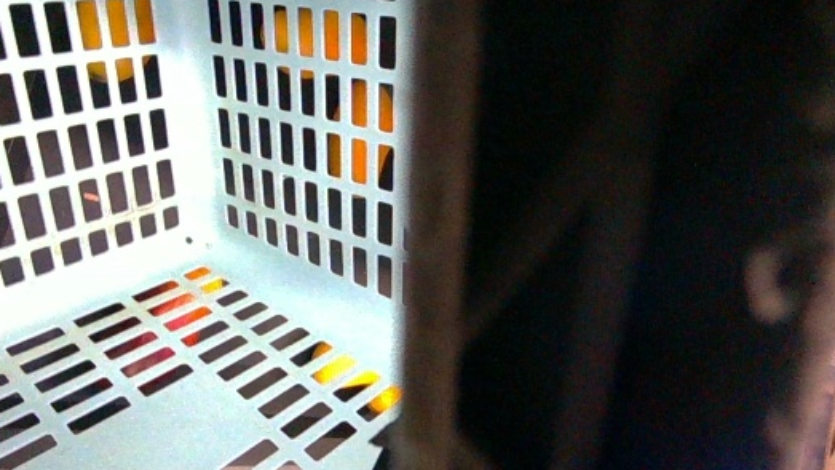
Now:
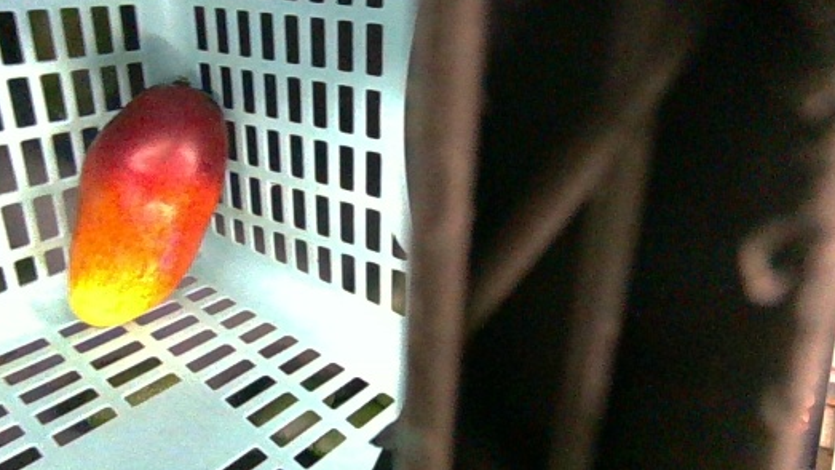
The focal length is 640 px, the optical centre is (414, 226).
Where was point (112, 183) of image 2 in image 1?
moved
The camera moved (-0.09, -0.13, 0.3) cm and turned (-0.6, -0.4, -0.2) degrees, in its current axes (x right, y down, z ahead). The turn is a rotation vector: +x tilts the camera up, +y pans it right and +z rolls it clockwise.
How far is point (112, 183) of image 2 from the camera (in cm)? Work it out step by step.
Same point in image 1: it moved, so can't triangulate
Depth by eye: about 26.8 cm
